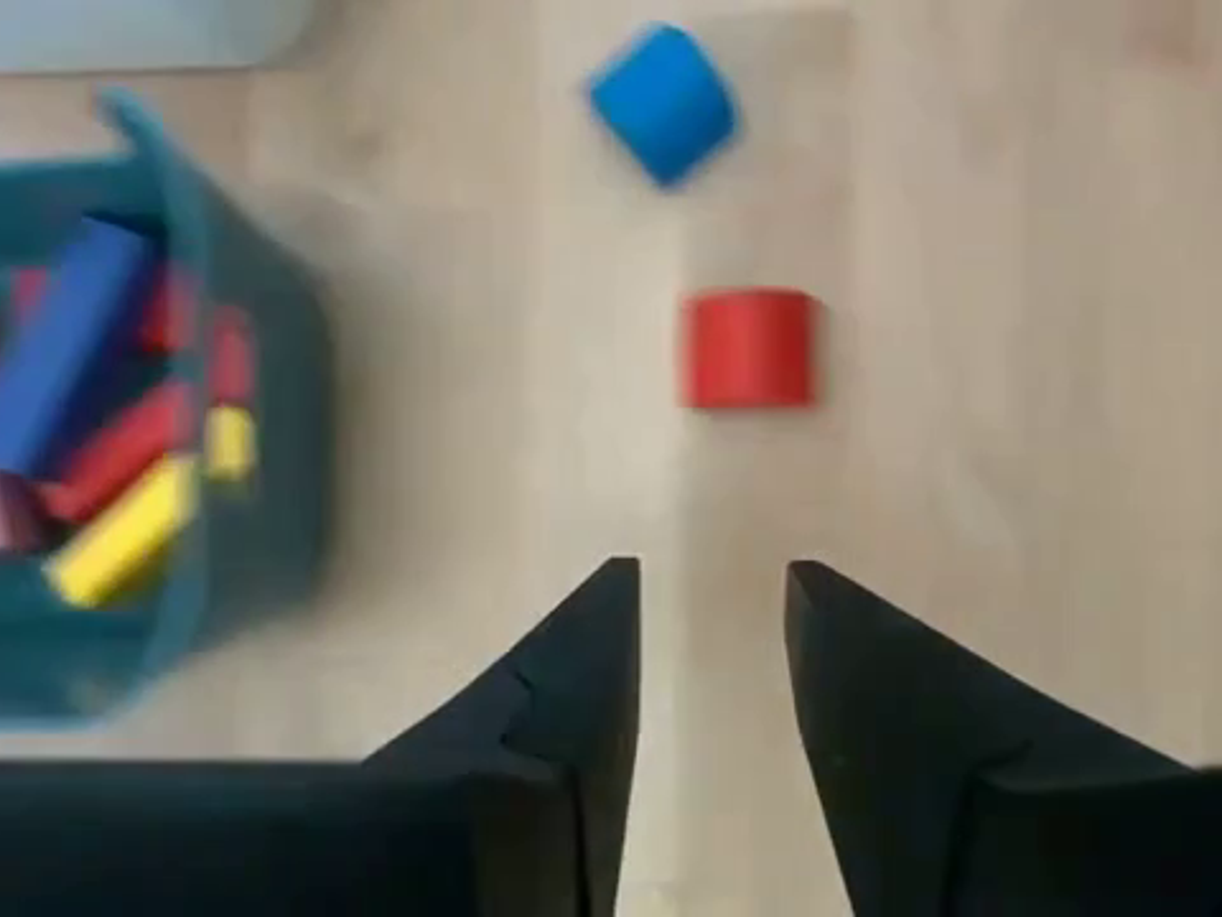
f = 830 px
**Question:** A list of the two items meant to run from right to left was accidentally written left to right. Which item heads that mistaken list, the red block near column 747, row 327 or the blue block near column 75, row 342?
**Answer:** the blue block

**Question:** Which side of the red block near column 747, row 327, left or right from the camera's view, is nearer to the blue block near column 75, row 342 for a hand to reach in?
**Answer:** left

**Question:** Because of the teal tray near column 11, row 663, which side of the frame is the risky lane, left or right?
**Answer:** left

